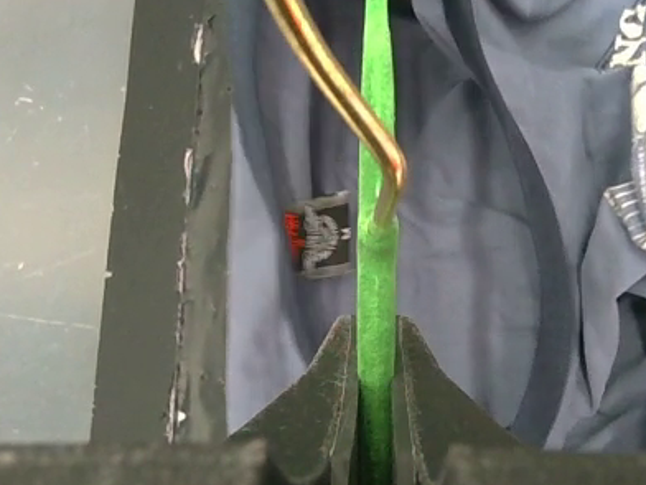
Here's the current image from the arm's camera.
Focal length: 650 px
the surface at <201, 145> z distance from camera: 40.6 cm
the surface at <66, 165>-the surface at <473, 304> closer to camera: The surface at <473, 304>
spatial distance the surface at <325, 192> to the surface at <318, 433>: 26.6 cm
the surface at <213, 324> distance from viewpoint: 36.9 cm
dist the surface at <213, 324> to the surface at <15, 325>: 14.6 cm
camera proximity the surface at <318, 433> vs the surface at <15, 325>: The surface at <318, 433>
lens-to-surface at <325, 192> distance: 34.4 cm
